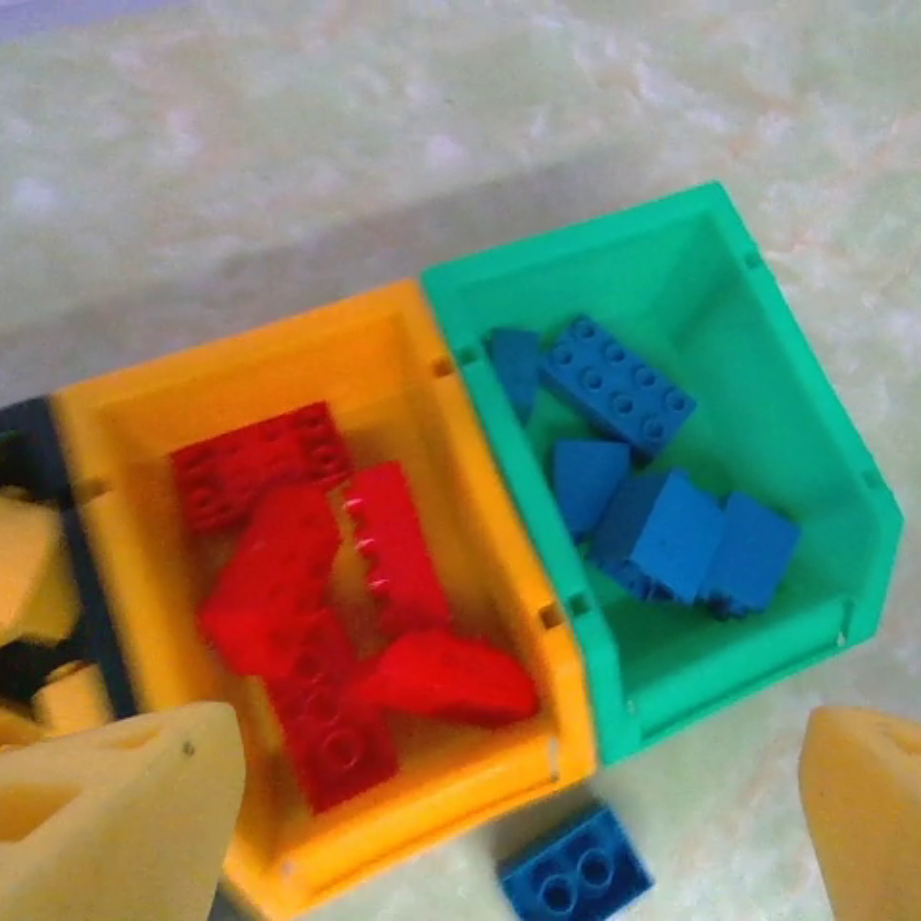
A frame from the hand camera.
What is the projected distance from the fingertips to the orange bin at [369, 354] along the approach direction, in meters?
0.191 m

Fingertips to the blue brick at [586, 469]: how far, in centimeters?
21.6 cm

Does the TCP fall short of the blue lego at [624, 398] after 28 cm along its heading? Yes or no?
No

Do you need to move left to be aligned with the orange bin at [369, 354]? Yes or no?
Yes

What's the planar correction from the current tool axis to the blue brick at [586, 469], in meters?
Right 0.025 m, then down 0.081 m

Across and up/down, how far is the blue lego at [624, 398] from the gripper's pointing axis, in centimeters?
Right 4.1 cm, then down 5.8 cm

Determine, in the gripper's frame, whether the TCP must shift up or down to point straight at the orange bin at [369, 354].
Down

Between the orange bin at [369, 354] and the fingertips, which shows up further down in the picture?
The fingertips

